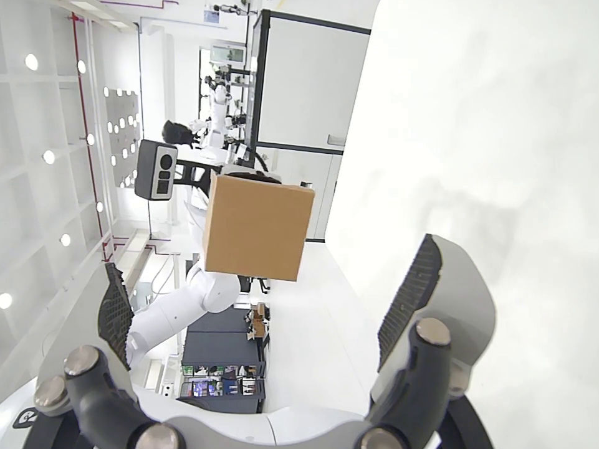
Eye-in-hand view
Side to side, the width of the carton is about 0.086 m.
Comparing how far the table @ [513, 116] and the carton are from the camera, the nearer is the carton.
